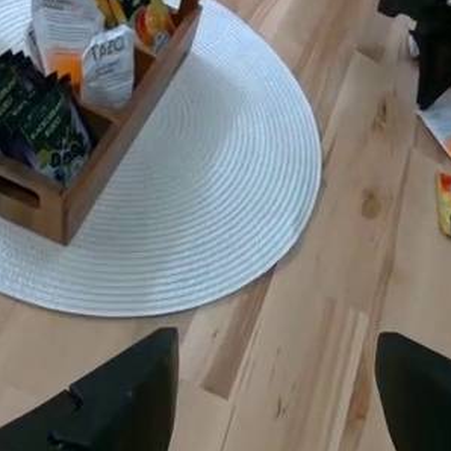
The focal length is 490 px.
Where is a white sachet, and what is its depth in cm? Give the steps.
Location: (108, 56)
Opposite edges: (106, 108), (109, 30)
Apparent size = sqrt((109 - 106)**2 + (108 - 30)**2) = 78 px
True size ~ 5.3 cm
Distance = focal length * true size / apparent size = 490 * 5.3 / 78 = 33.3 cm
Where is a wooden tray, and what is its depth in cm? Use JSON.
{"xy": [47, 206], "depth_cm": 31.6}
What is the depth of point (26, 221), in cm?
33.9
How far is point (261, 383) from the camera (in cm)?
35.4
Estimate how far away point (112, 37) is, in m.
0.346
